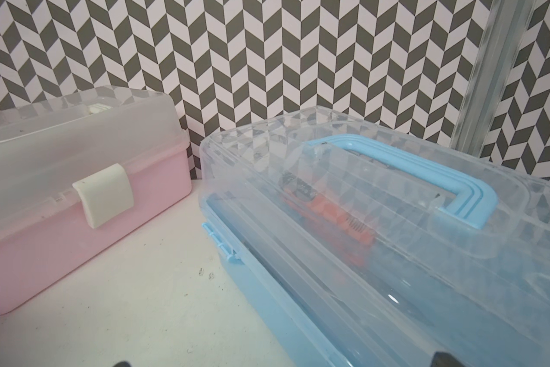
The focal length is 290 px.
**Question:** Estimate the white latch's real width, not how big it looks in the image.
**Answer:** 5.3 cm

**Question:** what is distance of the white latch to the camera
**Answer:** 31.5 cm

